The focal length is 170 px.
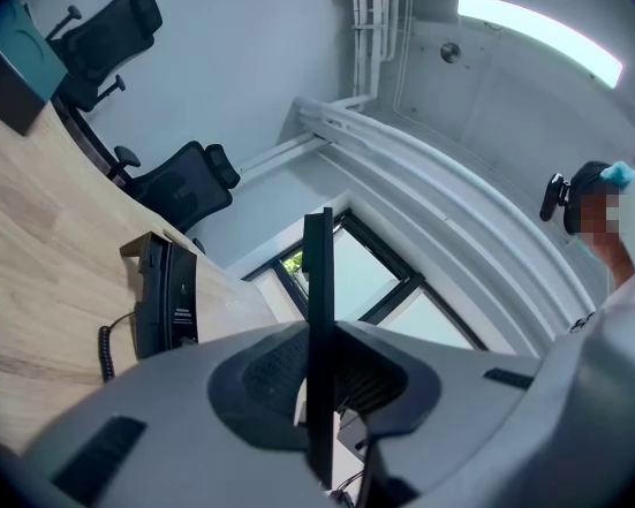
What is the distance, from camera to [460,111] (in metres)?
1.135

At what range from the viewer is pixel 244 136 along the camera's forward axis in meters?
1.463

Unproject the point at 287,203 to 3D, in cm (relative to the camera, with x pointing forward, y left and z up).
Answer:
(143.2, 25.8, 43.2)

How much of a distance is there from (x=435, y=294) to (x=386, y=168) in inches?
41.10

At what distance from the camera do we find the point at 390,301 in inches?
47.50

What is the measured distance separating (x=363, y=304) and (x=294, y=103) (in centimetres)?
214.0

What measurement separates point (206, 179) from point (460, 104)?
242.9 cm

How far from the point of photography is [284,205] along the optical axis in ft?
4.678

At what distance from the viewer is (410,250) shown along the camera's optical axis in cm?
121.3

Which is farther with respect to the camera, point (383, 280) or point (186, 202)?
point (383, 280)

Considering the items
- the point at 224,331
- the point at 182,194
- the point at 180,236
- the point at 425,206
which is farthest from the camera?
the point at 425,206

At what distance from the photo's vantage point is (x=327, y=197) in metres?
1.404

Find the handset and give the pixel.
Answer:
(153, 300)

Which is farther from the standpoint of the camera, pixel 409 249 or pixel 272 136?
pixel 272 136

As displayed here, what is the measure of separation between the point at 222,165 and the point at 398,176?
4.113 feet

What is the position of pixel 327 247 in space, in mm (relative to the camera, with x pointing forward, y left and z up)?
(113, -7, 4)

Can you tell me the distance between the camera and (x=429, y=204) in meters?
1.071

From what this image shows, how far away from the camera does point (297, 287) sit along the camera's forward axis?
54.72 inches
